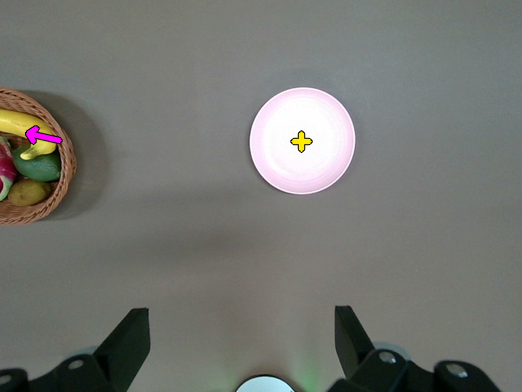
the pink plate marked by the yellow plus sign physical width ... 20.1 cm
